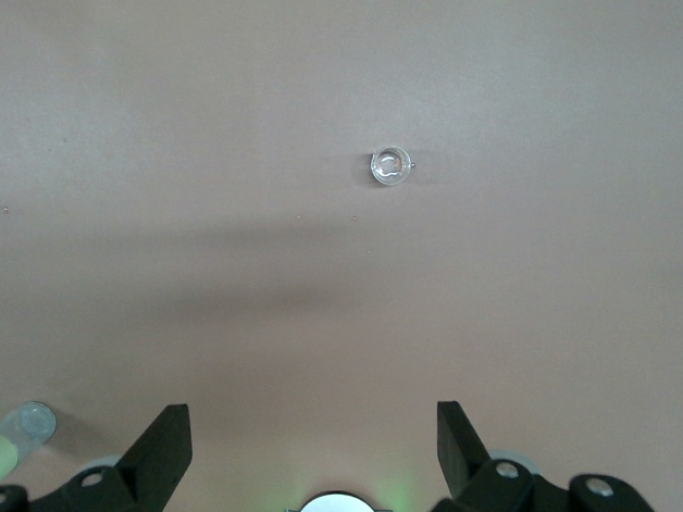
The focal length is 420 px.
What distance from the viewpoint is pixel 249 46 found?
57.1cm

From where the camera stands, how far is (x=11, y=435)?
2.087ft

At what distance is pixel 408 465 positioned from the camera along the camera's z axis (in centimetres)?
70.6

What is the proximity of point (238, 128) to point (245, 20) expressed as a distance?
143mm

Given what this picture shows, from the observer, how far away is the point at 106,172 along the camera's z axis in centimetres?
61.7

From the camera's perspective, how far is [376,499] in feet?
2.370

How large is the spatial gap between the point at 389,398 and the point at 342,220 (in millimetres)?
299

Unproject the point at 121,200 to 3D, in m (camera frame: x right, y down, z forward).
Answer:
(-0.328, -0.083, 0.625)

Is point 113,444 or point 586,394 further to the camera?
point 113,444

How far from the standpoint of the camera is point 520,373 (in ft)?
2.172

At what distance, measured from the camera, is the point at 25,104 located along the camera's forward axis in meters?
0.600

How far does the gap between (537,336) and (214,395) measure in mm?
524

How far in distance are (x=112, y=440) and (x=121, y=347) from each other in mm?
177

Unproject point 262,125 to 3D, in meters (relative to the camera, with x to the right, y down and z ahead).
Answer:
(-0.111, -0.184, 0.594)

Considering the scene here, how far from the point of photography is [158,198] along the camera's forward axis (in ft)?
2.041

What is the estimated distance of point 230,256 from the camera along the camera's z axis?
0.637 m

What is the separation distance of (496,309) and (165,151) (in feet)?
1.784

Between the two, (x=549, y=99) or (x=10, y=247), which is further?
(x=10, y=247)

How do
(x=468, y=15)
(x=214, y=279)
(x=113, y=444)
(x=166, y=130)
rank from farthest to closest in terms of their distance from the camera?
(x=113, y=444) → (x=214, y=279) → (x=166, y=130) → (x=468, y=15)

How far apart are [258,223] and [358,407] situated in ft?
1.103

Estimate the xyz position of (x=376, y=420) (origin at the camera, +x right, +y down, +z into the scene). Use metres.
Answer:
(0.058, 0.270, 0.689)

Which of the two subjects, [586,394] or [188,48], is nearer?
[188,48]

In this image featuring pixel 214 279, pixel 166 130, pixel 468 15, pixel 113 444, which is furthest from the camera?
pixel 113 444
